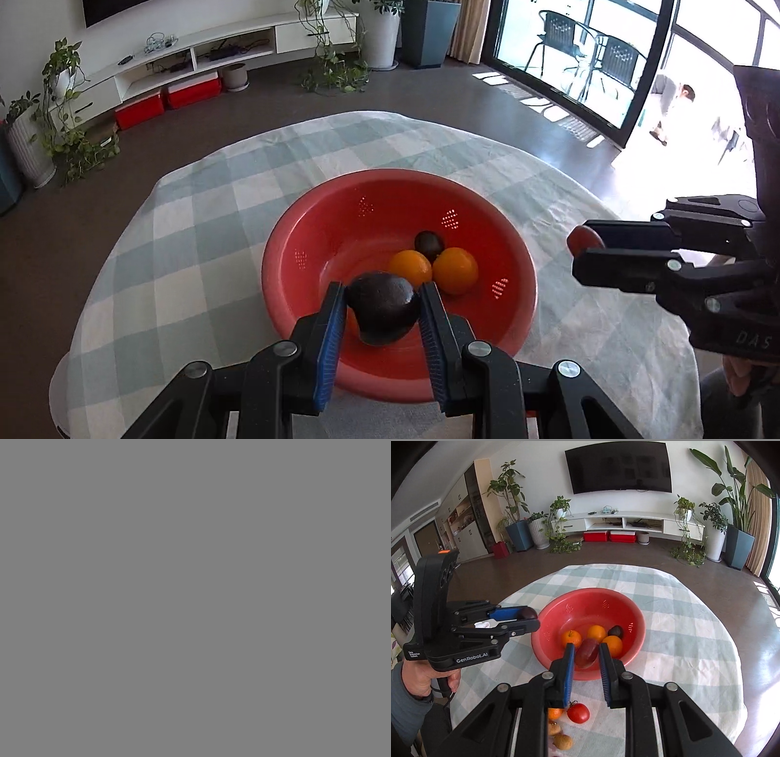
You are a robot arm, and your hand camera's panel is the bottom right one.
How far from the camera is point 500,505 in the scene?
2.04 meters

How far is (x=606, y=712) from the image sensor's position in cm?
18.3

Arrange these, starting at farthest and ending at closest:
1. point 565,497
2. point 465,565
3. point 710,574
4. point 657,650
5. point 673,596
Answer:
1. point 465,565
2. point 565,497
3. point 710,574
4. point 673,596
5. point 657,650

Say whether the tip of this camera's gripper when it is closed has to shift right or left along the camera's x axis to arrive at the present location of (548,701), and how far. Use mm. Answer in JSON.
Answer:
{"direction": "left", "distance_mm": 20}

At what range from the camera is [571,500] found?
69.32 inches

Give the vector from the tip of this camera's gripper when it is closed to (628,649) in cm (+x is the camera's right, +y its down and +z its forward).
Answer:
(6.2, 2.3, 8.3)

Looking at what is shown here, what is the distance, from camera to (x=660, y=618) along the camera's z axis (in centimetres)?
29.4

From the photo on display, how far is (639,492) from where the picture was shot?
141.6 cm

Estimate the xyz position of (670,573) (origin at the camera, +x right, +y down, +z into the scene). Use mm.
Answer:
(816, -351, 1241)

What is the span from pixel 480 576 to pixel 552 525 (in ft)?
4.80

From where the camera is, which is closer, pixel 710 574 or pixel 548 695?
pixel 548 695

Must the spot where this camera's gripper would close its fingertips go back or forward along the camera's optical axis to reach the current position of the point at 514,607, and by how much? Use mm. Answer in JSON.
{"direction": "forward", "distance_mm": 59}

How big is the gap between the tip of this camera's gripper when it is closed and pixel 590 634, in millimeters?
136

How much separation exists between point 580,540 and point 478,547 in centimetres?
259.4

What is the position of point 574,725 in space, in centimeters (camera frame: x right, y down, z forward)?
(-1.8, 17.5, 17.3)

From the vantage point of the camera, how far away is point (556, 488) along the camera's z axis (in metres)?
1.65

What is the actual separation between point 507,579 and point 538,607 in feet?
5.17

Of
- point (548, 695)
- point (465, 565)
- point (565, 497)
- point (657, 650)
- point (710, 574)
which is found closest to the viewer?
point (548, 695)

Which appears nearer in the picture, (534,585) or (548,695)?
(548,695)

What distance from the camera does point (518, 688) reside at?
2.70 inches

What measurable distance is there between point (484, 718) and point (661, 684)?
0.783ft

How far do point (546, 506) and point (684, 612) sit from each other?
245.7 cm

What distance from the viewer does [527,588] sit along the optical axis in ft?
1.53

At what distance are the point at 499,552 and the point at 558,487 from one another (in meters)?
1.56

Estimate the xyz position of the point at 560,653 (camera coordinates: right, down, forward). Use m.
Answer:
(-0.048, 0.082, 0.267)

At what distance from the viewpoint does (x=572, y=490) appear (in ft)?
5.36

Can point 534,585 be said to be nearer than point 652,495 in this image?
Yes
